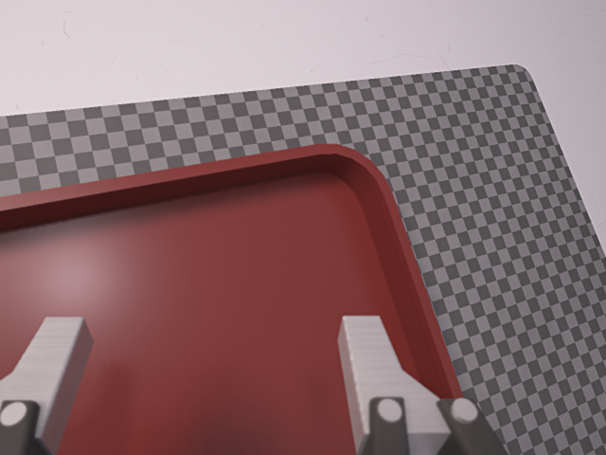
The 3D distance between the spot at <11, 147> and the spot at <484, 262> comes to 25.2 centimeters.
Seen from the camera, the spot at <266, 155> lies at a depth of 19.9 centimeters.
The spot at <540, 106> and the spot at <266, 155> are 21.9 centimeters apart.
In camera coordinates, the spot at <126, 185> has a depth of 17.2 centimeters.
The camera sees the spot at <581, 444> at a depth of 25.7 centimeters.
In the depth comparison of the spot at <11, 147> and the spot at <484, 262>, the closer one is the spot at <11, 147>.
Between the spot at <540, 106> and the spot at <257, 430>, the greater distance from the camera belongs to the spot at <540, 106>.
From the spot at <257, 430> to the spot at <581, 444> it is 19.0 centimeters.
